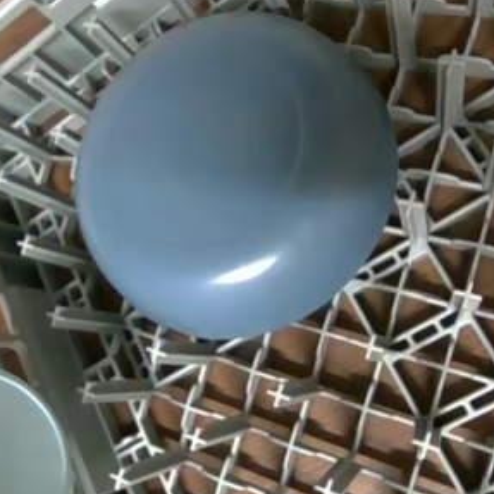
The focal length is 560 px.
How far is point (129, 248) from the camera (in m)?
0.311
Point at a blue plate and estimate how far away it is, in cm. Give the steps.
Position in the image: (240, 159)
Opposite edges: (110, 280), (358, 71)
Span in the image = √((358 - 110)² + (280 - 71)²) = 324 px
Actual span ≈ 17.8 cm
Distance from the camera = focal length × actual span / span in the image = 560 × 17.8 / 324 = 30.8 cm
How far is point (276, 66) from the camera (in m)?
0.293
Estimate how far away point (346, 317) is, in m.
0.365
